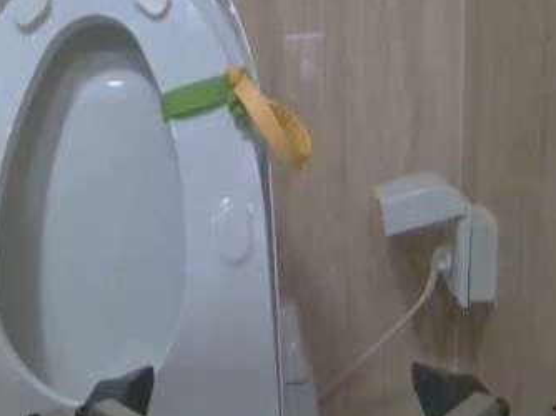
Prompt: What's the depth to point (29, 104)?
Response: As far as I can tell, point (29, 104) is 55.4 cm from the camera.

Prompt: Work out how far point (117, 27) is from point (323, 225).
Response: A string stretched from point (117, 27) to point (323, 225) would measure 42.9 cm.

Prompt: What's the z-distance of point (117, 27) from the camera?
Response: Point (117, 27) lies at roughly 56.7 cm from the camera.

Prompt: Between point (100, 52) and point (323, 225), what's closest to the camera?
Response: Comparing point (100, 52) with point (323, 225), the nearer to the camera is point (100, 52).

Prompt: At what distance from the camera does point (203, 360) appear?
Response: Point (203, 360) has a depth from the camera of 51.3 cm.

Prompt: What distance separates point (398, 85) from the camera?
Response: Point (398, 85) is at a depth of 85.1 cm.

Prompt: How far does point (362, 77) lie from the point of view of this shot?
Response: The image puts point (362, 77) at a depth of 85.1 cm.

